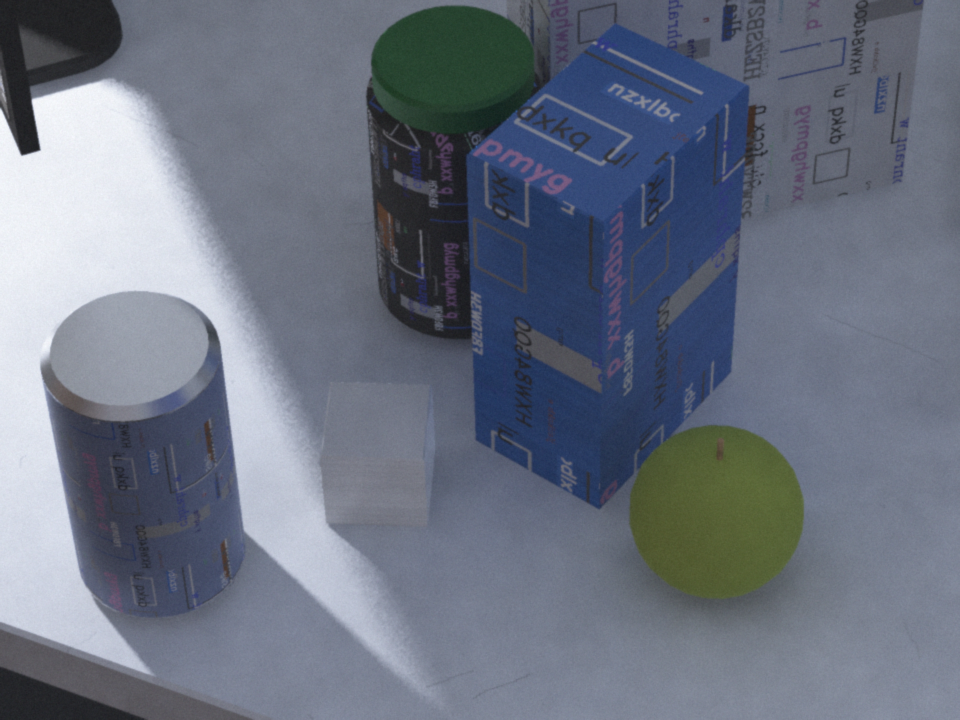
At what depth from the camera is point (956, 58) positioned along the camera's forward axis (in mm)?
1320

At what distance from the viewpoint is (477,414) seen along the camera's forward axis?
1.148 meters

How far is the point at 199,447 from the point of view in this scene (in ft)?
3.410

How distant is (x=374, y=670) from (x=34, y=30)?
408 millimetres

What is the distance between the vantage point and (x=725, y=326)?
1156 mm

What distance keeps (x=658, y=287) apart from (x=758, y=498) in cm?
9.0

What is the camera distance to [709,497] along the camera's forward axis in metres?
1.061

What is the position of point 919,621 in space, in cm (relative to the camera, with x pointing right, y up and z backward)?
(17.0, -10.1, -109.3)

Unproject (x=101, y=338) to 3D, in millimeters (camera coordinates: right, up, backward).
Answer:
(-139, 8, -1036)

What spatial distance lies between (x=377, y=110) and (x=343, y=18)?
0.752 ft

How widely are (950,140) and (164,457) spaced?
43.4 cm

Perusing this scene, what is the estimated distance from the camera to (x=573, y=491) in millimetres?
1138

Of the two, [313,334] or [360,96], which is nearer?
[313,334]

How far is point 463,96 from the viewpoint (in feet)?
3.634

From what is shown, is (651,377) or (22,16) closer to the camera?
(651,377)

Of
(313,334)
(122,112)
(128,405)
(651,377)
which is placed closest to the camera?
(128,405)

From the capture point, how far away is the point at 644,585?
3.634 ft
